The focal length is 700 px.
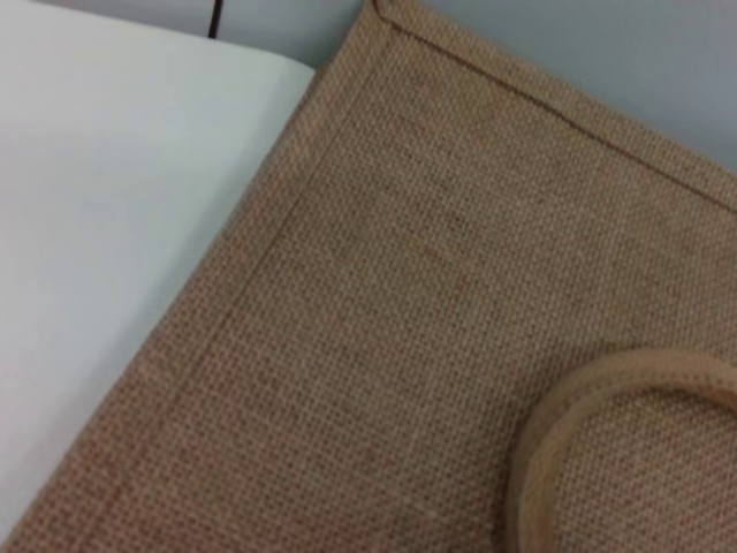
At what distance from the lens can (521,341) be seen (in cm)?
23.9

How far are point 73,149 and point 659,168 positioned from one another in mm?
218

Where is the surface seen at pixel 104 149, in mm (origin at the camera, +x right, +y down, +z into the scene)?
(-87, -44, 238)

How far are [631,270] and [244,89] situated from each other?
15.8 centimetres

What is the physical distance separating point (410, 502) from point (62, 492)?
9.6cm

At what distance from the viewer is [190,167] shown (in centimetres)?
24.3

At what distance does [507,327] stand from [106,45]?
0.175 m

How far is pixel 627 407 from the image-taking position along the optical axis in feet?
0.787

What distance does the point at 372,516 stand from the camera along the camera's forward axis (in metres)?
0.204

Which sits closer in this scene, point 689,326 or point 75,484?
point 75,484

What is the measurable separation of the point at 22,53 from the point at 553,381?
0.214m

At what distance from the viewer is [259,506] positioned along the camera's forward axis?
198 mm

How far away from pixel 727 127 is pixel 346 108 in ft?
0.556

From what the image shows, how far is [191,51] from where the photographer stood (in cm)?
26.3

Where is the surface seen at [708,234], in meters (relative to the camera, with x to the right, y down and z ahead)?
(0.136, -0.018, 0.277)

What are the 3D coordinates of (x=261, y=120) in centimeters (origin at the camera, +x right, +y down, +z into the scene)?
(-3.6, -5.8, 25.8)

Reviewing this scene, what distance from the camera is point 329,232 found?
0.779 feet

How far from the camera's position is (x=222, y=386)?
0.209m

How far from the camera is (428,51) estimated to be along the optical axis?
0.901ft
